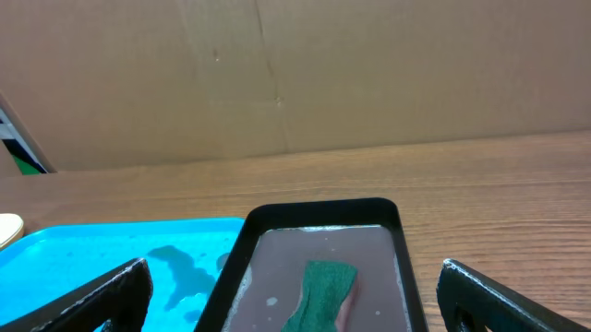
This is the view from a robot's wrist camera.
**In the photo, does the green sponge appear to the left of the hand?**
no

**In the photo, does the black tray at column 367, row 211 appear to the left of the hand?**
no

**How far is it, along the gripper's heading, from the fingertips to the black tray? Answer in a sentence.**
For the fingertips to be even with the black tray, the arm must advance 250 mm.

**In this camera frame, is the green sponge above or below where the gripper is pointing, i.e. should it move up or down? Answer in a sentence.**
To aim directly at the green sponge, the end effector must shift, in its own camera frame, down.

